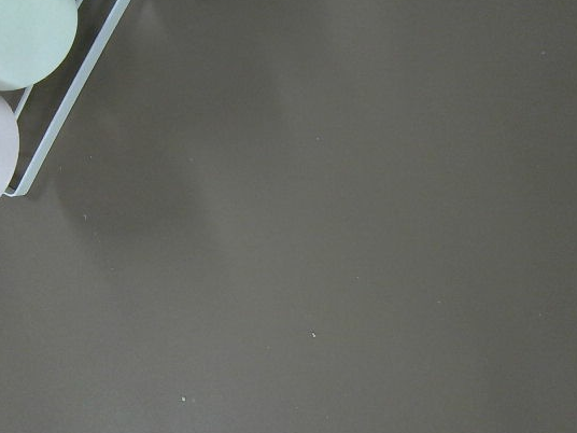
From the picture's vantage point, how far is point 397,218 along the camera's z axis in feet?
1.155

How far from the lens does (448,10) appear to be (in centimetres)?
33.7

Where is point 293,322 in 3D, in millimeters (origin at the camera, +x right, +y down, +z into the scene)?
(3, 77, 362)

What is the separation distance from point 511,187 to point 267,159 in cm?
16.9

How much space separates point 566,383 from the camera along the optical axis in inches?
14.24

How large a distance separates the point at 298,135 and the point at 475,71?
0.409ft

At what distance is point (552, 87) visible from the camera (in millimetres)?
341

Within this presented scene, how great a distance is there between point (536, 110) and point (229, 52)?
210 millimetres

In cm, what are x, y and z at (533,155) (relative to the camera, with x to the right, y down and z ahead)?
(16.6, -4.1, 34.6)

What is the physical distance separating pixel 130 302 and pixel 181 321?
4.0 centimetres

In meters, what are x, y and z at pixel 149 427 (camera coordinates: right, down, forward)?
(-0.105, 0.159, 0.372)

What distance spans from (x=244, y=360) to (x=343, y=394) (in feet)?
0.252

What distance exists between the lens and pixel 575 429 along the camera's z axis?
1.198 feet

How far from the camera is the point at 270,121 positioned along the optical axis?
347 millimetres

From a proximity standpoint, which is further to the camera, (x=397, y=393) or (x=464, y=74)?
(x=397, y=393)

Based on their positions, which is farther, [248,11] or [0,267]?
[0,267]

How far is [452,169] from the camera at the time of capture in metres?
0.348

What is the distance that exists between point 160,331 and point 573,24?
35.2 centimetres

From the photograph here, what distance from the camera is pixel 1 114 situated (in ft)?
0.845

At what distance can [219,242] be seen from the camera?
35.7cm
